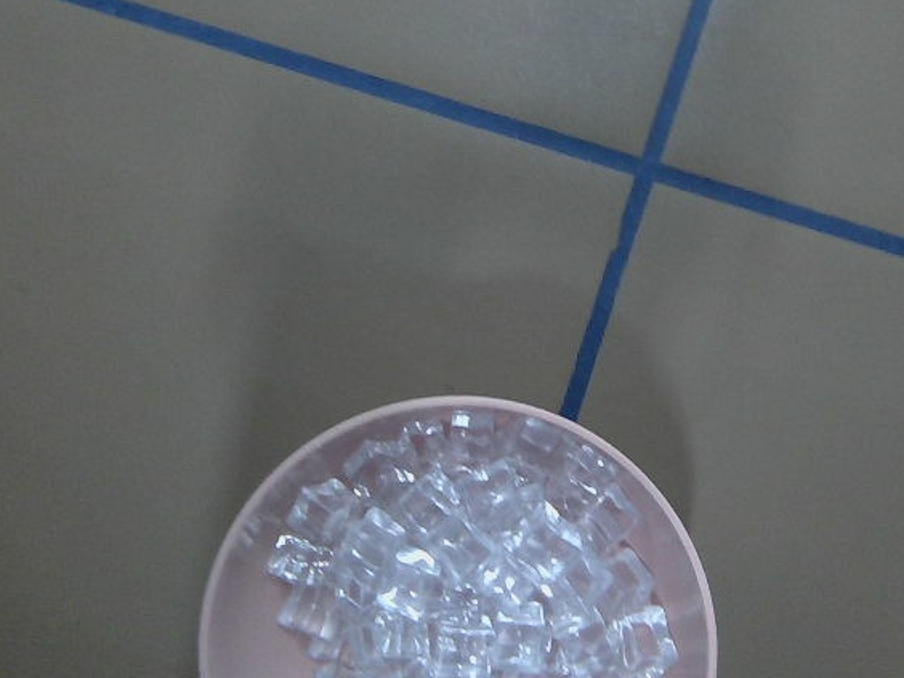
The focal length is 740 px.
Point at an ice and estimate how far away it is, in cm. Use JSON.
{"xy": [327, 505], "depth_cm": 33.3}
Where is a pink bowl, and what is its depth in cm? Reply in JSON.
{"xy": [244, 645], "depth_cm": 31.5}
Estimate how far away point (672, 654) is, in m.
0.32
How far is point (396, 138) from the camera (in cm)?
38.5
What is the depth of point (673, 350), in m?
0.38
